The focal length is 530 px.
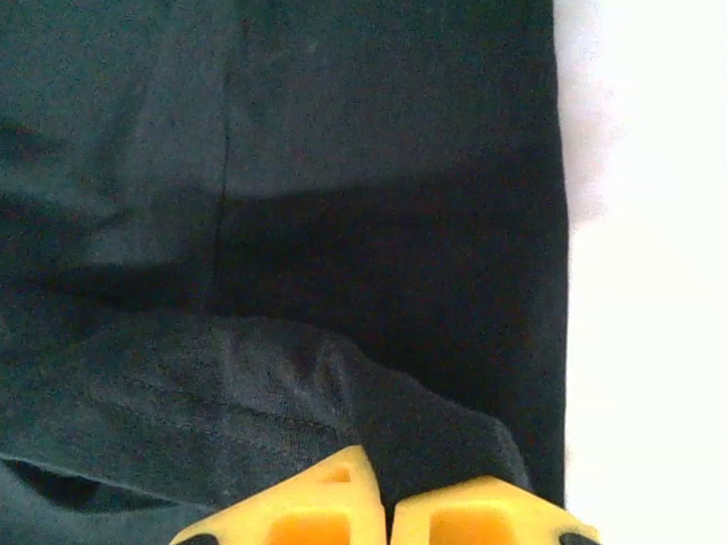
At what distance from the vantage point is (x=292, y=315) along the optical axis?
15.3 centimetres

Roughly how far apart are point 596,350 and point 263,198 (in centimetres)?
10.1

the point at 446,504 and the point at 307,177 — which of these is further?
the point at 307,177

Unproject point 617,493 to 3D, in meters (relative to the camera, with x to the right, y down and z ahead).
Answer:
(0.069, 0.060, 0.139)

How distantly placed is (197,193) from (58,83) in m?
0.068

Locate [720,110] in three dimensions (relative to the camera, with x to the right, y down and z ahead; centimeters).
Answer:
(8.1, -3.7, 11.6)

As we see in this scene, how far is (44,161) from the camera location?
186 mm

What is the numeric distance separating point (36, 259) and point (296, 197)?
0.107m

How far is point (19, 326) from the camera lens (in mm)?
177

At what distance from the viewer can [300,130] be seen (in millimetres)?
146

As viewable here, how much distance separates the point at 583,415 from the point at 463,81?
0.093m

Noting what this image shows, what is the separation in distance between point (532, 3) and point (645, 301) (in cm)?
7.8

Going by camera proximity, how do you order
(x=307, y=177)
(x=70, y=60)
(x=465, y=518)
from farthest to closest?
1. (x=70, y=60)
2. (x=307, y=177)
3. (x=465, y=518)

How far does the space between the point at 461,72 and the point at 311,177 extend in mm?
48

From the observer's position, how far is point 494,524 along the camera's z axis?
0.069 m

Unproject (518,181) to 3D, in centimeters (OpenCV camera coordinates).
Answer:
(3.9, -2.3, 13.1)

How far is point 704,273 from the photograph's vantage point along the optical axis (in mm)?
123

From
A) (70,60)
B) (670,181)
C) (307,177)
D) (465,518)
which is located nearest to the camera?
(465,518)

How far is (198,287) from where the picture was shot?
0.548ft

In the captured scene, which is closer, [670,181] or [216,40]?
[670,181]

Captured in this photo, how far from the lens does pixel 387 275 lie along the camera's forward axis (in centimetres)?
14.3

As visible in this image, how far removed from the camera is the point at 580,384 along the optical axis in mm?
139

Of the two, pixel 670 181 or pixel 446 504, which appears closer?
pixel 446 504
